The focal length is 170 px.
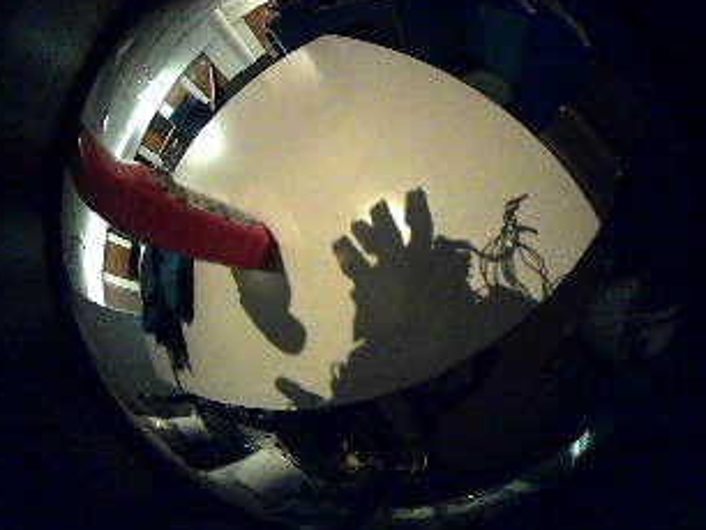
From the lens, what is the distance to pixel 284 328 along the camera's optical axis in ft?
0.520

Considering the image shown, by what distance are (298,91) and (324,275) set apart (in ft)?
1.114

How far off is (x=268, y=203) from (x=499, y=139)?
256mm

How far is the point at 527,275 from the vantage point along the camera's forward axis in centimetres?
9.0

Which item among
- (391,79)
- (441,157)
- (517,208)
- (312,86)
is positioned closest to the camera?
(517,208)

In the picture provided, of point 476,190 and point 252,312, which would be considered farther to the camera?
point 252,312

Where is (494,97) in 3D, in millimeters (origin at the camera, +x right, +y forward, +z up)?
(781, 449, 891)

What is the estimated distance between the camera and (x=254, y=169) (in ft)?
0.678

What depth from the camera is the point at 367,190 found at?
0.141 m

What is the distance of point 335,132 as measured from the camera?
6.40 inches

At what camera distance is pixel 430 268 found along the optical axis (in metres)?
0.118

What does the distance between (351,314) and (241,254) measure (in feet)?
0.335

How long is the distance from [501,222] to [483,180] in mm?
38

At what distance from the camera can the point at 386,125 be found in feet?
0.461

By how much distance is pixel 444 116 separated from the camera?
0.118 m

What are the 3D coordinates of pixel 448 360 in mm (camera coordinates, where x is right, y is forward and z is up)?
(65, 109, -73)

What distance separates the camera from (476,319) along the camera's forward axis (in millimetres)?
104

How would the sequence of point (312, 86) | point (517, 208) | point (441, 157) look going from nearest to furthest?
point (517, 208) < point (441, 157) < point (312, 86)

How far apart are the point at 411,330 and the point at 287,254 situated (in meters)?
0.126

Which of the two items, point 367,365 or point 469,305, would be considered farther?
point 367,365

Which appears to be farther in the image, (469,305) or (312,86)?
(312,86)

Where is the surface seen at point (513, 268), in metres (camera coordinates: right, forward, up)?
(0.114, 0.095, -0.010)

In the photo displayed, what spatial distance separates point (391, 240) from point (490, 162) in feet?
0.373
